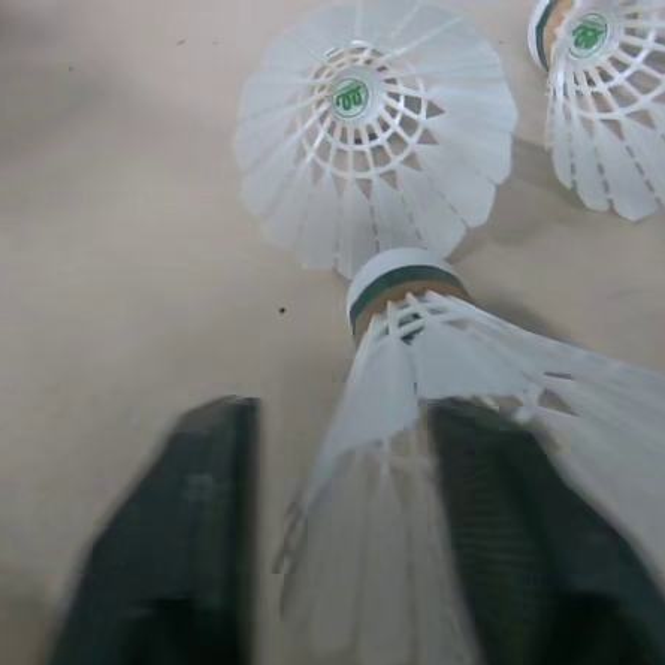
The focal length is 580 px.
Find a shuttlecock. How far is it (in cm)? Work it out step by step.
Position in the image: (375, 138)
Endpoints: (236, 157), (516, 112)
Size in the image = sqrt((516 - 236)**2 + (157 - 112)**2) = 284 px
Real size ~ 6.9 cm
Distance from the camera = focal length * real size / size in the image = 580 * 6.9 / 284 = 14.1 cm
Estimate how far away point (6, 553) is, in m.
0.12
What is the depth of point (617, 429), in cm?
9.9
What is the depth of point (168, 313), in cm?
15.5
